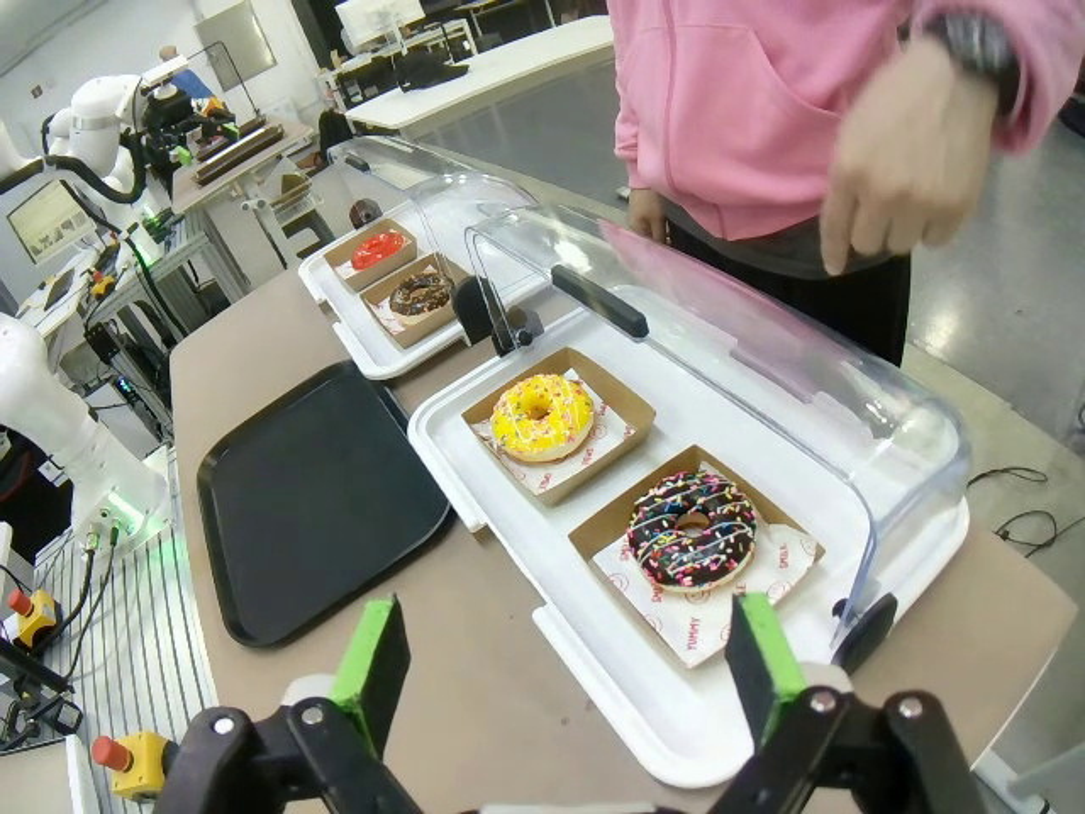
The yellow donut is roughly 9.1 cm across.
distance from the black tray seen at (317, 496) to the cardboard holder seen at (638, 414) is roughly 34.0 cm
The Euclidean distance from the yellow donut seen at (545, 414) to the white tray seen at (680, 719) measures 30.6 cm.
